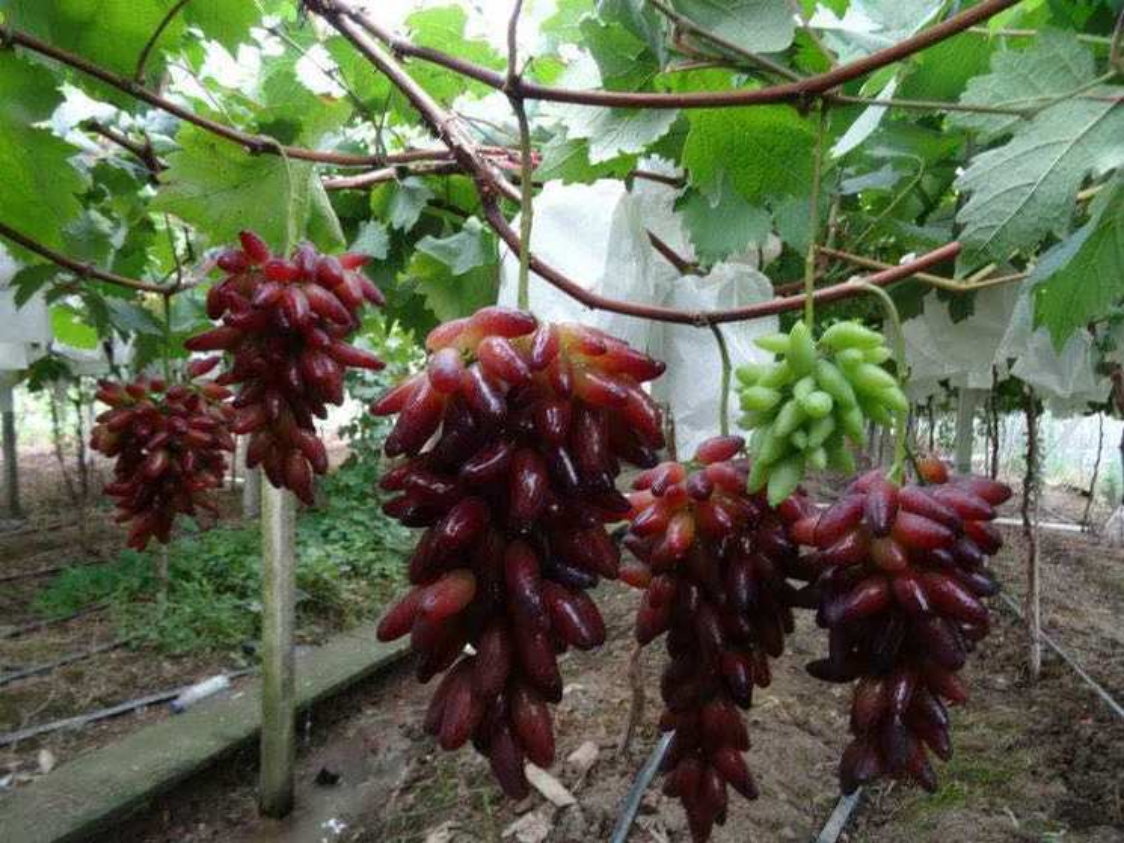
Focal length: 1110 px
Tip to tip, the dark purple grape bunch at (512,516) measures about 30.0 centimeters.
